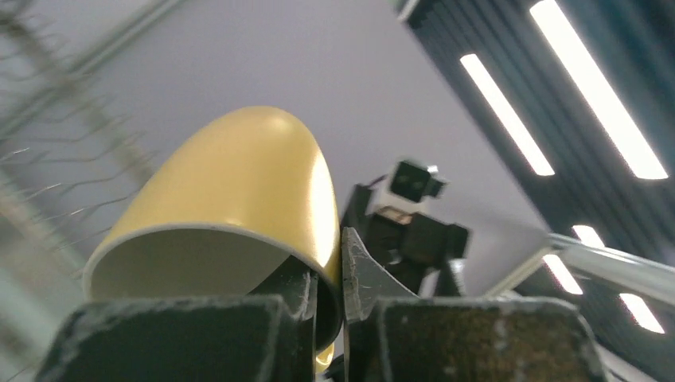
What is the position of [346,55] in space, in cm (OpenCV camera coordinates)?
(1.8, -33.3, 82.9)

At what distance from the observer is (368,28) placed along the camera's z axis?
828 mm

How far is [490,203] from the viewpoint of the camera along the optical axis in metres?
0.89

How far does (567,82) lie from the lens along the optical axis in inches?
81.07

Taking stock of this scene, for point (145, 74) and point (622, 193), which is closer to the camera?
point (145, 74)

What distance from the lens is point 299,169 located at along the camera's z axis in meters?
0.12

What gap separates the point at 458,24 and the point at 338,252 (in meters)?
2.94

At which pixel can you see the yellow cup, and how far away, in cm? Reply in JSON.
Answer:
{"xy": [231, 178], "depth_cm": 10.1}

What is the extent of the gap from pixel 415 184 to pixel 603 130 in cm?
229.8

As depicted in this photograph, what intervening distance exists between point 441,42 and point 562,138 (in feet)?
4.08

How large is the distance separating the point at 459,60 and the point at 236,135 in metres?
3.10

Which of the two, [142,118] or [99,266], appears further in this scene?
[142,118]

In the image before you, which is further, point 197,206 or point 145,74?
point 145,74

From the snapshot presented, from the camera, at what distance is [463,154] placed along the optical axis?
877 mm

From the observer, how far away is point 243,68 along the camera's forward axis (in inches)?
31.76

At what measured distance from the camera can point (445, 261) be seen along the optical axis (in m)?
0.31

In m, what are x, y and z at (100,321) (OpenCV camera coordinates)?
(-0.023, 0.013, 0.033)

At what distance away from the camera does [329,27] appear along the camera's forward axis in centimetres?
81.8
